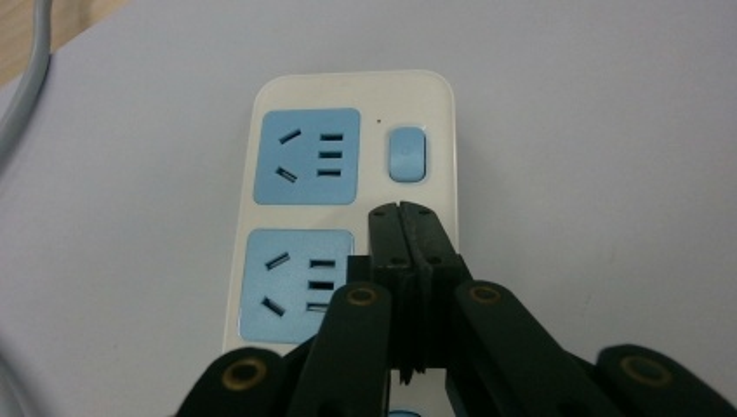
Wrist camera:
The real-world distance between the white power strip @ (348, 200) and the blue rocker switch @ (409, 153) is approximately 24 mm.
